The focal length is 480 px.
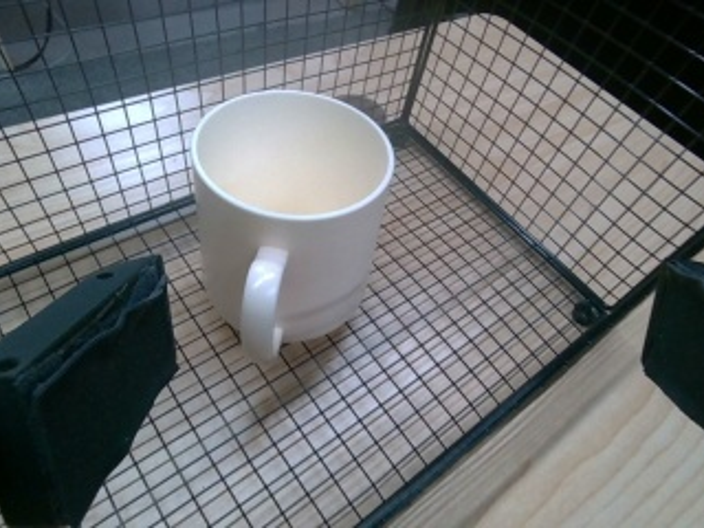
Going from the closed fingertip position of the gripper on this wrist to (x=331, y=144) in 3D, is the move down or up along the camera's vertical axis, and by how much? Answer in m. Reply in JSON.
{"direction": "up", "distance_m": 0.060}

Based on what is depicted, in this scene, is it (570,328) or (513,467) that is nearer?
(513,467)

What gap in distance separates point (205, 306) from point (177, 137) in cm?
14.4

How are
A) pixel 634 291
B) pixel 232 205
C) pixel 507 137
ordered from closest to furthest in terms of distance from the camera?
pixel 232 205, pixel 634 291, pixel 507 137

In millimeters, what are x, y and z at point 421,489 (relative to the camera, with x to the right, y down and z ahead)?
(30, 98, 207)

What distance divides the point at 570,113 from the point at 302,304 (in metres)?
0.358

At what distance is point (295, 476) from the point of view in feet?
0.702

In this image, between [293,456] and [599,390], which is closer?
[293,456]

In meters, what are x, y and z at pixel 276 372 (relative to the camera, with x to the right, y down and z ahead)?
(-0.038, 0.055, 0.241)

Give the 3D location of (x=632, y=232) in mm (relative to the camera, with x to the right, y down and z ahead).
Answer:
(206, -24, 347)

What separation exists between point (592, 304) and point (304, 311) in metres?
0.191

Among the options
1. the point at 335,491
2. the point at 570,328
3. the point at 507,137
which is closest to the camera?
the point at 335,491

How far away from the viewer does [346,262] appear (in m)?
0.195

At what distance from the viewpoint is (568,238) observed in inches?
13.11

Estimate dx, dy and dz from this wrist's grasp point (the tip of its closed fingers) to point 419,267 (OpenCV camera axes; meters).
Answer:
(0.030, 0.000, 0.184)

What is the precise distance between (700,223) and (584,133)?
0.119 meters

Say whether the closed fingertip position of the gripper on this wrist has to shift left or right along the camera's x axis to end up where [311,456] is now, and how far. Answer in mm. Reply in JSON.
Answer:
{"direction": "left", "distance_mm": 30}

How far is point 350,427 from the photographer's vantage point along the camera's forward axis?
0.231 m

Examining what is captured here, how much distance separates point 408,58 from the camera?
451 mm

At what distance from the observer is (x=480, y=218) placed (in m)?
0.331

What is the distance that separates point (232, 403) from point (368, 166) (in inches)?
5.10

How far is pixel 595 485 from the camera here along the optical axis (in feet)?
0.759

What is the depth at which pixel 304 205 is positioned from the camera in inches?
9.96

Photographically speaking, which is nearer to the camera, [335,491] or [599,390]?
[335,491]

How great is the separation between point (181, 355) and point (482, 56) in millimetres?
407

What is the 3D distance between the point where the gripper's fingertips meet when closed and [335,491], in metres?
0.142

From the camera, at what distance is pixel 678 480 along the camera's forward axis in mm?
239
